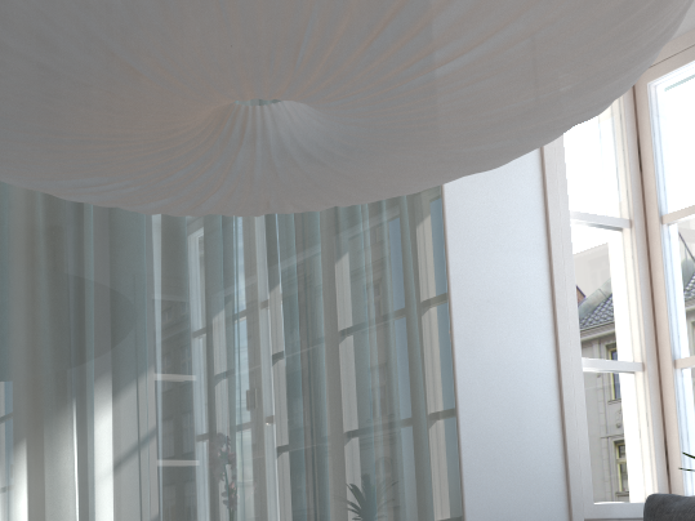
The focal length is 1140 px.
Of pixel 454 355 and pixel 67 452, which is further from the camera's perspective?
pixel 454 355

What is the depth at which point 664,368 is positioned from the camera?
13.7 feet

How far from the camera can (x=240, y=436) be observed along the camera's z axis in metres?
3.17

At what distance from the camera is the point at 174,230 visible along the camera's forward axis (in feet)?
10.6

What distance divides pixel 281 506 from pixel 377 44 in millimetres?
1796

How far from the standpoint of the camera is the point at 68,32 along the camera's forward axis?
1.64m

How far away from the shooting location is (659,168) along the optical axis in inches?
908

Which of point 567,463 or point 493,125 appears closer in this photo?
point 493,125

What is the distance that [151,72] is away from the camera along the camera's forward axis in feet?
5.68

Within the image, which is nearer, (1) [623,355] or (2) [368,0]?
(2) [368,0]

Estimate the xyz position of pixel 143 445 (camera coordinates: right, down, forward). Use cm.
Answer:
(-55, 49, 300)

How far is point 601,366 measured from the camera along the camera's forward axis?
13.4ft

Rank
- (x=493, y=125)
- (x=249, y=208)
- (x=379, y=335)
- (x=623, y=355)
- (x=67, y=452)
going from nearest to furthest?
(x=493, y=125)
(x=249, y=208)
(x=67, y=452)
(x=379, y=335)
(x=623, y=355)

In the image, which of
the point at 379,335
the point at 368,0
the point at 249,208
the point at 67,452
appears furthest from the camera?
the point at 379,335

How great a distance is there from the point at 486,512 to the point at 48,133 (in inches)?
85.9

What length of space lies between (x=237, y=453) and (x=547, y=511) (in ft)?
3.85

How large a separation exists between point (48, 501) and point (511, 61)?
65.8 inches

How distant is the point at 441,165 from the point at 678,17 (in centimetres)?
49

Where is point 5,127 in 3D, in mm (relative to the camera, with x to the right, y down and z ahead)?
(-570, -223, 1910)

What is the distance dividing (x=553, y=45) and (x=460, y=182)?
2050 millimetres

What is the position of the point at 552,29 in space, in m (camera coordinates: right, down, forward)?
(0.30, -0.34, 1.78)

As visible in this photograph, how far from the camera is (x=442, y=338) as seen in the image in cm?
368

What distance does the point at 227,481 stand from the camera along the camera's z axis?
3112 millimetres
